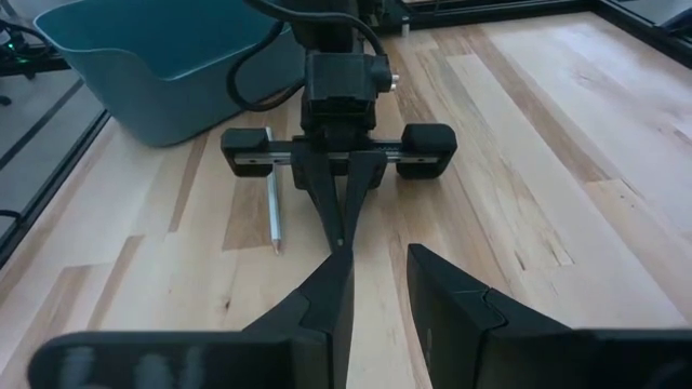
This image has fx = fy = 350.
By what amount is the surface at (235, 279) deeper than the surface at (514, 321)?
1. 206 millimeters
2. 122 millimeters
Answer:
1.
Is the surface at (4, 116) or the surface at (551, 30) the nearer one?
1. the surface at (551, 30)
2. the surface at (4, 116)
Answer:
1.
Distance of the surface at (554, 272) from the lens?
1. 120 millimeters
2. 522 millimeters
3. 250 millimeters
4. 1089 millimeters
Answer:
3.
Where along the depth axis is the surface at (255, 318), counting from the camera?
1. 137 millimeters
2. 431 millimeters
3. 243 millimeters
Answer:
3.
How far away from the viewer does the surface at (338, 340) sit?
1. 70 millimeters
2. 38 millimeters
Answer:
1.
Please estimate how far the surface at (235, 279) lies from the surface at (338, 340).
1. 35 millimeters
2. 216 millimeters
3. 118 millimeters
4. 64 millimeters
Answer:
2.
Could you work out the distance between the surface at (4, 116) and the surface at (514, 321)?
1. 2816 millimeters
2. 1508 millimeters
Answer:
1.
